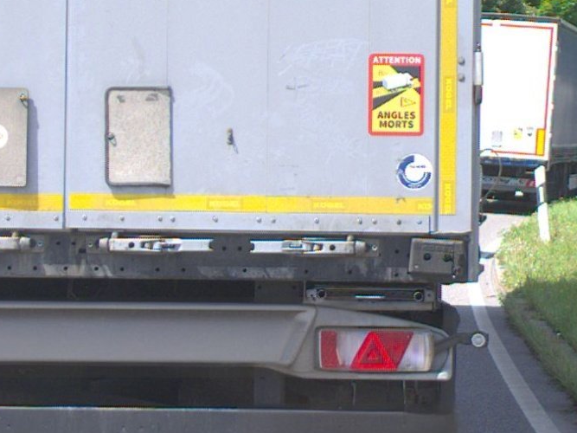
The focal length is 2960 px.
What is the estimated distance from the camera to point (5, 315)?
11.4m

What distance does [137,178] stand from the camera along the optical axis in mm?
9259

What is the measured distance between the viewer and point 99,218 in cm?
903

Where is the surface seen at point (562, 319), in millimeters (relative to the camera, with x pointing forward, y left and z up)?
(21722, -2002, -743)

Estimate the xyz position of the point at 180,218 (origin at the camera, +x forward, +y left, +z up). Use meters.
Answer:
(9.02, 0.33, -0.01)

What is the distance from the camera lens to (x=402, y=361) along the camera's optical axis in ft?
30.0

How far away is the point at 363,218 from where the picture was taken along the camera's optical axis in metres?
9.04

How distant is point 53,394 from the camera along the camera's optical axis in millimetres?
9795

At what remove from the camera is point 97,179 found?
931 cm

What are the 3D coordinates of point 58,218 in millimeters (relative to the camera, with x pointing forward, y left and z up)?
(9030, 703, -8)

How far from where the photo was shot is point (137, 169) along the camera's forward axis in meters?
9.26

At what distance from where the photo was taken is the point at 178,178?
9283 mm
